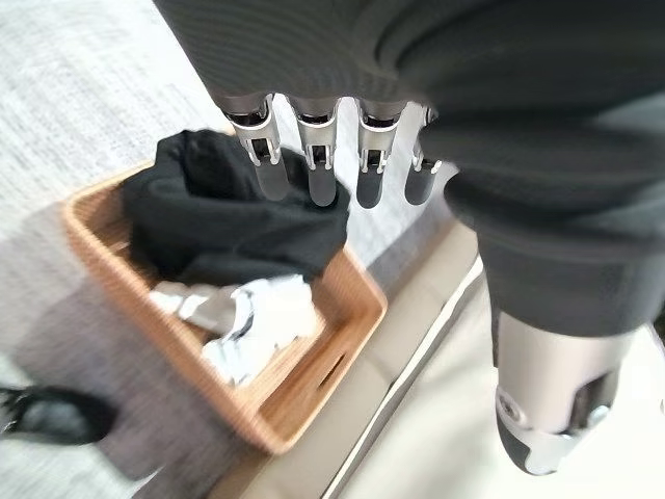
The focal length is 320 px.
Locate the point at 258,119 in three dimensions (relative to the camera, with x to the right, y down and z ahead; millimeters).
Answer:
(-30, -55, 121)

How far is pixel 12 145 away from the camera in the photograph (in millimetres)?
503

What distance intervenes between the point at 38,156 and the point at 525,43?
71.0cm

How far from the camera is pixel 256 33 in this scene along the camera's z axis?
6.7 cm

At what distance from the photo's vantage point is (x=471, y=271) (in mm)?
645

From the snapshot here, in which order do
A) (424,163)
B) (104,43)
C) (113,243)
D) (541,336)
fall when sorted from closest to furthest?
(541,336) < (424,163) < (113,243) < (104,43)

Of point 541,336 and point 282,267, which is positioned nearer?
point 541,336

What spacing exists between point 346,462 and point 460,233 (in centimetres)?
50.5

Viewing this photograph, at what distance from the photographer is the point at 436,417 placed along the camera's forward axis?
40.8 cm

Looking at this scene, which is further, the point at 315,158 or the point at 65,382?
the point at 65,382

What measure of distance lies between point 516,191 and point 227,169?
0.39 metres

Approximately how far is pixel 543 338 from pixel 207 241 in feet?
1.33

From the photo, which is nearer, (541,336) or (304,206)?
(541,336)

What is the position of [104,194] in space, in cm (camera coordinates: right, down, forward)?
(-27.0, -8.3, 37.5)

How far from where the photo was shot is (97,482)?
0.45m

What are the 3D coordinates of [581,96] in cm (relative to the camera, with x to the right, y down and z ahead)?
(3.2, -2.2, 4.2)

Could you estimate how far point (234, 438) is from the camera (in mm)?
557

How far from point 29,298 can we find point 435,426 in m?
0.59

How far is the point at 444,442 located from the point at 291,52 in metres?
0.42

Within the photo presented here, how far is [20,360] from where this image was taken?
441mm

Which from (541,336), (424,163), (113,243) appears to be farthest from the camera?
(113,243)

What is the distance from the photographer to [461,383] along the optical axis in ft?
1.42

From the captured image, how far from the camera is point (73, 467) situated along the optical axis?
440 mm
